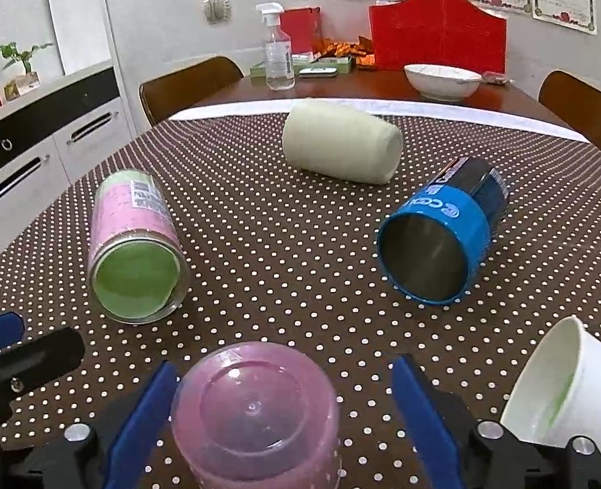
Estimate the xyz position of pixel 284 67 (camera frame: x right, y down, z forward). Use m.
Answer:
(-0.034, -0.413, 0.759)

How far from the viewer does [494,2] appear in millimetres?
864

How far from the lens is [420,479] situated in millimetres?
133

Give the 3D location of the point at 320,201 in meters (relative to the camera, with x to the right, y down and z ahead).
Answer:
(0.019, -0.041, 0.338)

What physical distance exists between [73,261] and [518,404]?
14.87 inches

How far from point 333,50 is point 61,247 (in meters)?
0.997

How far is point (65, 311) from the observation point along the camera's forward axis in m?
0.241

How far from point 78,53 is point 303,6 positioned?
3.449ft

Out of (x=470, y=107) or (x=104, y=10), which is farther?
(x=104, y=10)

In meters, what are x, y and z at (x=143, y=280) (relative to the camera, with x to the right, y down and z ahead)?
(-0.104, 0.023, 0.220)

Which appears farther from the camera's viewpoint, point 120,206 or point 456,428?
point 120,206

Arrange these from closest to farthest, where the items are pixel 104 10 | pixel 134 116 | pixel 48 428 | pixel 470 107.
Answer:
pixel 48 428 → pixel 470 107 → pixel 104 10 → pixel 134 116

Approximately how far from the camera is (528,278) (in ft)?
0.759

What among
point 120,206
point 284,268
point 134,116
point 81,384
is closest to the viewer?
point 81,384

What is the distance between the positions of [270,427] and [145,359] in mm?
137

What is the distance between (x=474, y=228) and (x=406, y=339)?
78mm

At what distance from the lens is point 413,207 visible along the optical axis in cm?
20.3

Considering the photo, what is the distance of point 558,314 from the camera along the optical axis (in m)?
0.200

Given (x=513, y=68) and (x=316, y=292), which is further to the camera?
(x=513, y=68)

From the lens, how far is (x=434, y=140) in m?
0.451

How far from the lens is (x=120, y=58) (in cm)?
127.4

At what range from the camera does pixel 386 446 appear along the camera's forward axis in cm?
14.9

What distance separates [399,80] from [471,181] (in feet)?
2.343
